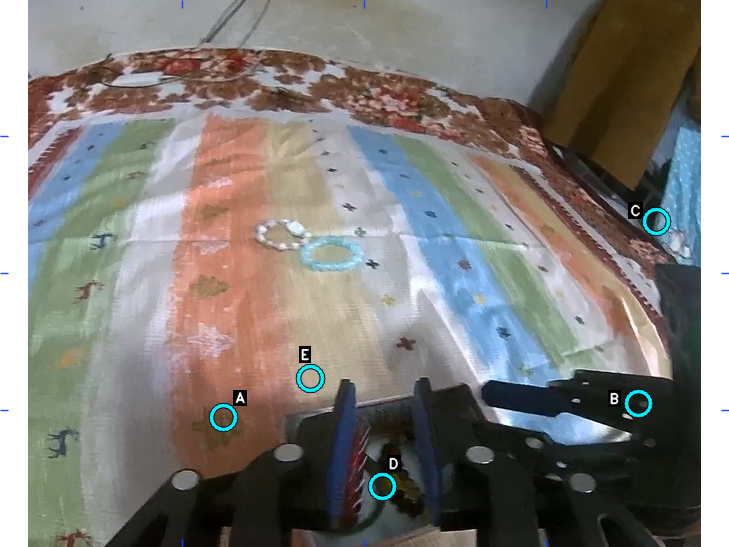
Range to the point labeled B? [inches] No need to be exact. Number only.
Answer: 5
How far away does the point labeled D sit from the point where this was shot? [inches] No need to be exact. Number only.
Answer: 9
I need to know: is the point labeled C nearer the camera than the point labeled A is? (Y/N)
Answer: N
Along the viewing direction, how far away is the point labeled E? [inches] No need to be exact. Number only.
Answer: 11
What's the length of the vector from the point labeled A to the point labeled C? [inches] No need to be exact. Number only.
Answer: 47
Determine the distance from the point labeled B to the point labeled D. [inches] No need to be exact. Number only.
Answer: 7
